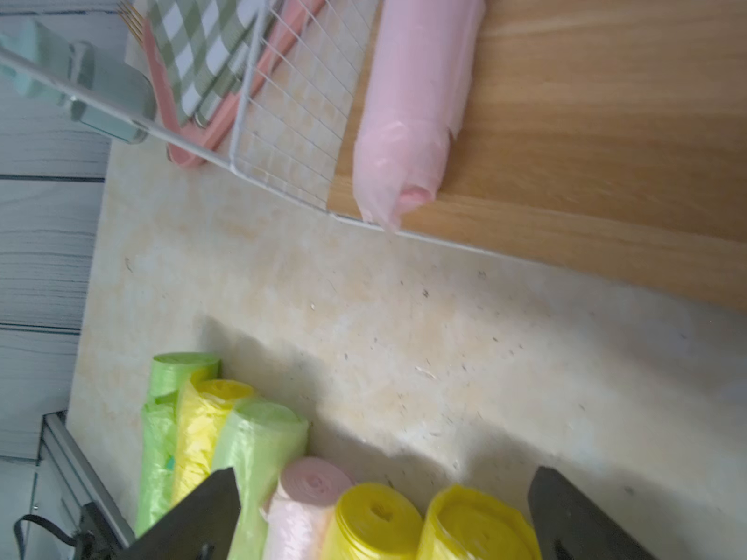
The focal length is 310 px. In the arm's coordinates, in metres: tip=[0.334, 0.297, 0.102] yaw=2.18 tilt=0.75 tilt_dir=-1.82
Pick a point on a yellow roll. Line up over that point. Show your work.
Yellow roll: at (472, 528)
Spot straight below the gripper: (471, 411)
Error right in the picture ~ 0.009 m
Error up in the picture ~ -0.038 m
Picture right, in the arm's axes = (cos(yaw), sin(yaw)) = (cos(2.18), sin(2.18)) = (-0.572, 0.820)
Picture up, in the arm's axes = (-sin(yaw), cos(yaw)) = (-0.820, -0.572)
Move = error right * picture right + error up * picture up = 0.009 * (-0.572, 0.820) + (-0.038) * (-0.820, -0.572) = (0.026, 0.029) m
Goal = tip + move = (0.334, 0.297) + (0.026, 0.029) = (0.360, 0.326) m
Length of the move = sqrt(0.026**2 + 0.029**2) = 0.039 m
Lined up already (within 0.02 m)? 0.039 >= 0.02, so no
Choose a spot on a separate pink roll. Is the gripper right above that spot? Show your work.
Separate pink roll: at (415, 100)
Spot straight below the gripper: (471, 411)
Error right in the picture ~ -0.006 m
Error up in the picture ~ 0.130 m
Picture right, in the arm's axes = (cos(yaw), sin(yaw)) = (cos(2.18), sin(2.18)) = (-0.572, 0.820)
Picture up, in the arm's axes = (-sin(yaw), cos(yaw)) = (-0.820, -0.572)
Move = error right * picture right + error up * picture up = -0.006 * (-0.572, 0.820) + 0.130 * (-0.820, -0.572) = (-0.103, -0.079) m
Goal = tip + move = (0.334, 0.297) + (-0.103, -0.079) = (0.231, 0.218) m
Length of the move = sqrt((-0.103)**2 + (-0.079)**2) = 0.130 m
Lined up (within 0.02 m)? 0.130 >= 0.02, so no
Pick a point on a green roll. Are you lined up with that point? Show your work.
Green roll: at (172, 368)
Spot straight below the gripper: (471, 411)
Error right in the picture ~ -0.228 m
Error up in the picture ~ 0.008 m
Picture right, in the arm's axes = (cos(yaw), sin(yaw)) = (cos(2.18), sin(2.18)) = (-0.572, 0.820)
Picture up, in the arm's axes = (-sin(yaw), cos(yaw)) = (-0.820, -0.572)
Move = error right * picture right + error up * picture up = -0.228 * (-0.572, 0.820) + 0.008 * (-0.820, -0.572) = (0.124, -0.192) m
Goal = tip + move = (0.334, 0.297) + (0.124, -0.192) = (0.458, 0.105) m
Length of the move = sqrt(0.124**2 + (-0.192)**2) = 0.229 m
Lined up (within 0.02 m)? 0.229 >= 0.02, so no
